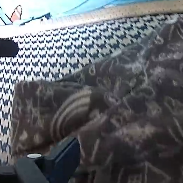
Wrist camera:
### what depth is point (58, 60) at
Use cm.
41.2

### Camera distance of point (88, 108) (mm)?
241

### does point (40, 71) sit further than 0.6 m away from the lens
nope

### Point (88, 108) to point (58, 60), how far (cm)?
19.0

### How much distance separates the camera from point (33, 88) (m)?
0.269

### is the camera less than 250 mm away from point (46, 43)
nope

